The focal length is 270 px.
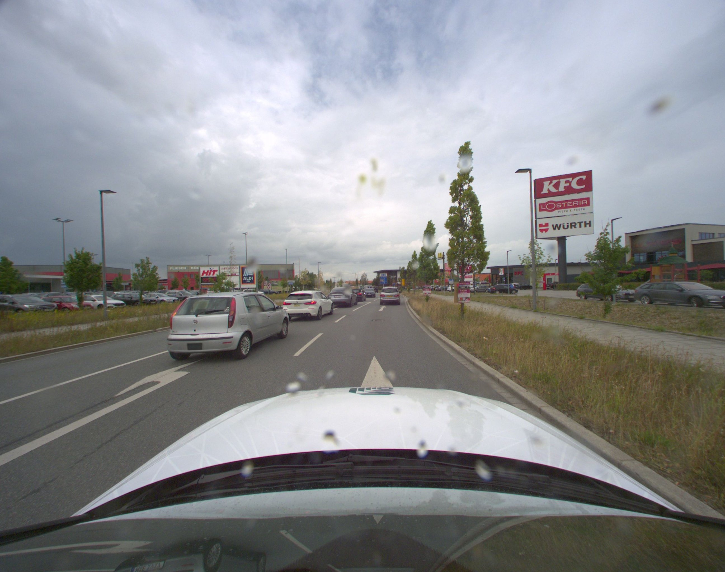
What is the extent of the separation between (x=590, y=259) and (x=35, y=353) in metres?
22.7

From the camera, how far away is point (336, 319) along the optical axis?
44.5 ft

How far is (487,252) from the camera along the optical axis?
10972 mm

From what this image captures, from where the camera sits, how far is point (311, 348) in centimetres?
699

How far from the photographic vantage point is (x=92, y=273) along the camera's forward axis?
2090 cm

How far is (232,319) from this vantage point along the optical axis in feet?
18.8

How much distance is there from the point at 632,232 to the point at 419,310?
53.7 m

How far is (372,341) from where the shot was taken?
7.81 m

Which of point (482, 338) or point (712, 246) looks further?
point (712, 246)

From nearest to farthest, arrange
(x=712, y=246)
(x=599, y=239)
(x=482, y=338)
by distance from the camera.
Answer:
(x=482, y=338), (x=599, y=239), (x=712, y=246)

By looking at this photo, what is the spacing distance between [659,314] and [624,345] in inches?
578

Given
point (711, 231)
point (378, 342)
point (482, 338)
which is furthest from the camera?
point (711, 231)

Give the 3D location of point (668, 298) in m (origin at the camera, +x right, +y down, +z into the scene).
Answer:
(17.92, 0.81, 16.18)

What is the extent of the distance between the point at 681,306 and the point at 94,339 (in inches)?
1080

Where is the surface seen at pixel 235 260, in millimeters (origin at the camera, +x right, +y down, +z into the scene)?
(-14702, -2626, 30162)

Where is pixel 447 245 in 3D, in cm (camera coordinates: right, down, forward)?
(329, -157, 1118)

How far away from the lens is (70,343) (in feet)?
27.9

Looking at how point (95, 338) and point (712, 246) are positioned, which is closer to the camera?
point (95, 338)

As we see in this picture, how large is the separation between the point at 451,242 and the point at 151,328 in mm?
13248

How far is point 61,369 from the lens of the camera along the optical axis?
562 cm

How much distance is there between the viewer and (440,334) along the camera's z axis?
8185 mm

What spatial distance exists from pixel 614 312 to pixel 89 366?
25037mm

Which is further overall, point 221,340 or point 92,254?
point 92,254
